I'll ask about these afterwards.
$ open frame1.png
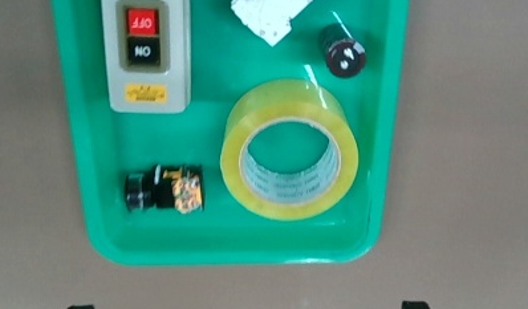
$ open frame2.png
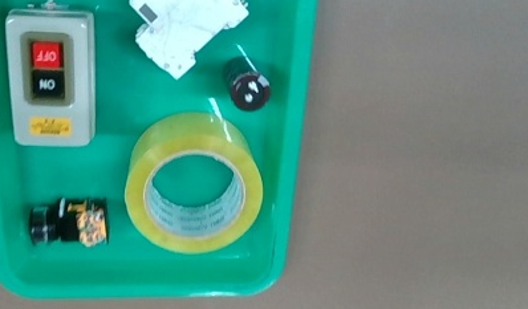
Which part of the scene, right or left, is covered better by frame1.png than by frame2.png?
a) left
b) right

a)

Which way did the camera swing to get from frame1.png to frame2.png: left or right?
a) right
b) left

a)

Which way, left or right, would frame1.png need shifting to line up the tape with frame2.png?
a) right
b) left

b)

